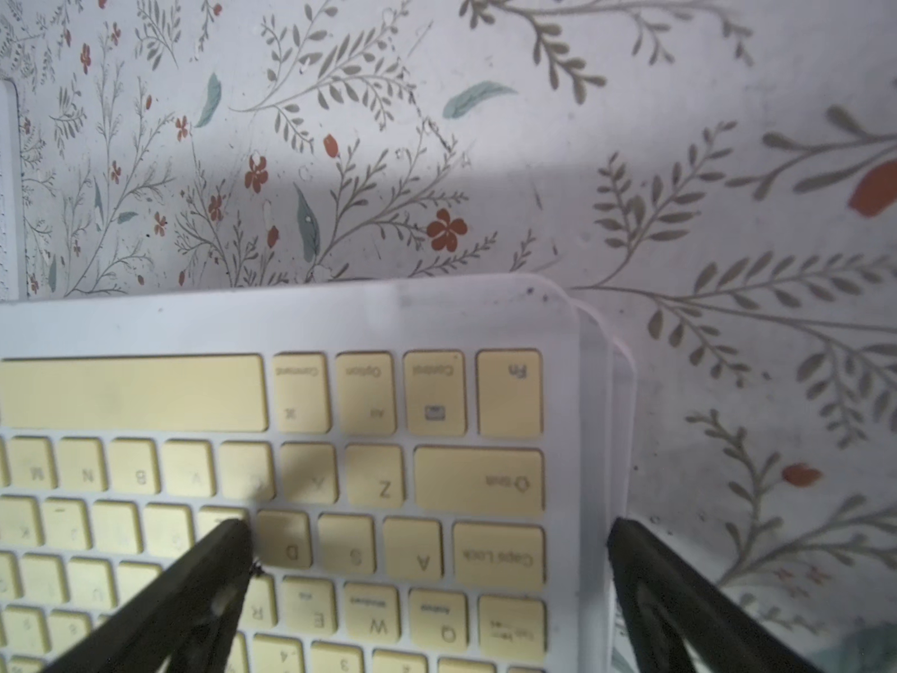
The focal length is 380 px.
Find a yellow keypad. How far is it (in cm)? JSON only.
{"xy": [303, 405], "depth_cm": 9.1}
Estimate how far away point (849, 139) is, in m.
0.08
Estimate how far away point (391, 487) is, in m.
0.09
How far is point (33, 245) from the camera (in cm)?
34.0
